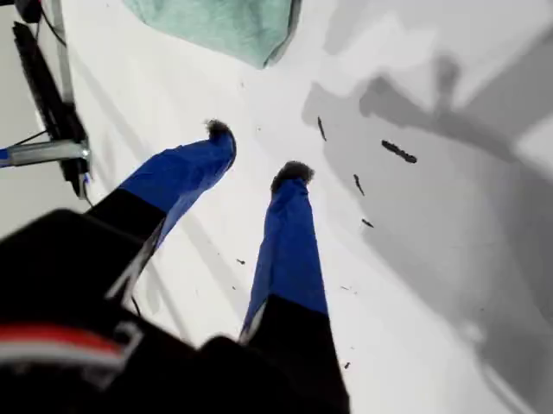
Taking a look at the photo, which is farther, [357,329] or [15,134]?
[15,134]

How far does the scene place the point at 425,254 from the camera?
0.15 meters

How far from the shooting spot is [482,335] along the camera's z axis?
139 millimetres

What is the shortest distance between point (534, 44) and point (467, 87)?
0.02 m

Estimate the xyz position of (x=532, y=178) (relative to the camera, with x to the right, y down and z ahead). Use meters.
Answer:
(0.071, -0.008, 0.117)

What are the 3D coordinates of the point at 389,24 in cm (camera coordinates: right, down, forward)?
(3.7, -5.9, 13.8)

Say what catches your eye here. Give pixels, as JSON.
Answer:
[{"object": "tshirt", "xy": [226, 26]}]

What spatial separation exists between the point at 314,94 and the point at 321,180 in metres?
0.04

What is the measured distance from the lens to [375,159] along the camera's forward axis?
0.15 m

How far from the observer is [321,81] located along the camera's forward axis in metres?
0.17

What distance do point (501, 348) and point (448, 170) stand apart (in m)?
0.06

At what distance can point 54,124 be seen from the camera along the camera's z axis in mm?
663

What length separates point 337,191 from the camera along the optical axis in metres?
0.17

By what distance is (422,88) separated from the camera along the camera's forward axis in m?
0.14

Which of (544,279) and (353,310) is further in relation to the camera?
(353,310)

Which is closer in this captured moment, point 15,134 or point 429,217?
point 429,217

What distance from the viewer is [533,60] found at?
110 millimetres

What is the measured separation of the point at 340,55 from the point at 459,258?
83 millimetres
